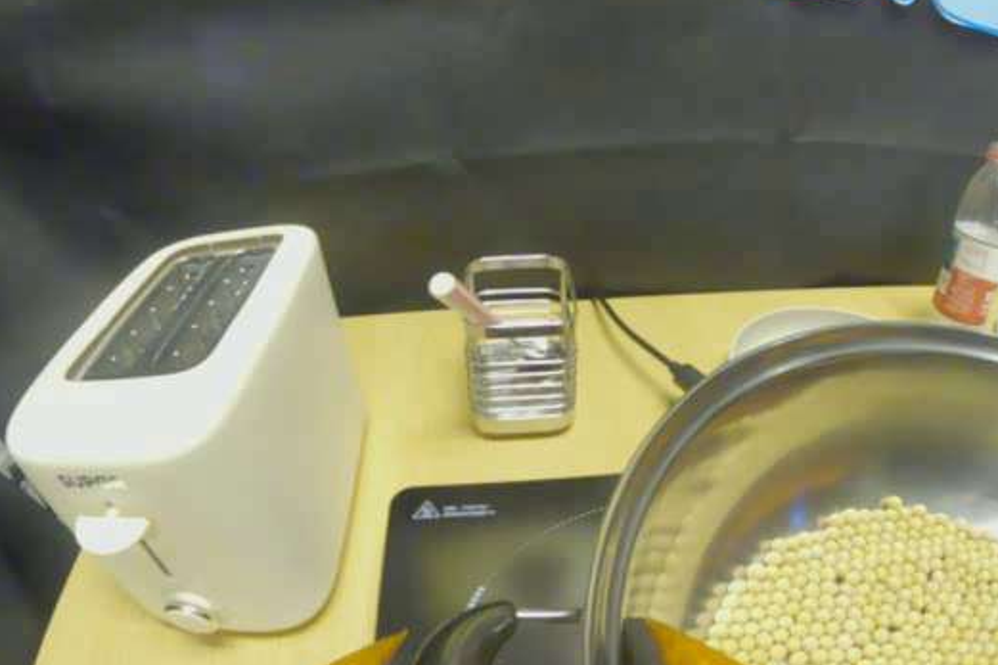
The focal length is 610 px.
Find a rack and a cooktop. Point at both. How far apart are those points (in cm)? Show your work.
Rack: pixel (518, 343), depth: about 44.2 cm
Cooktop: pixel (485, 531), depth: about 31.4 cm
Offset in the image plane: about 12.0 cm
Depth offset = 44.2 - 31.4 = 12.8 cm
Straight-line distance = sqrt(offset in the image plane^2 + depth offset^2) = sqrt(12.0^2 + 12.8^2) = 17.5 cm
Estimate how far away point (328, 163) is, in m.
0.501
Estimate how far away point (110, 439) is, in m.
0.215
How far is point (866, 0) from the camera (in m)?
0.420
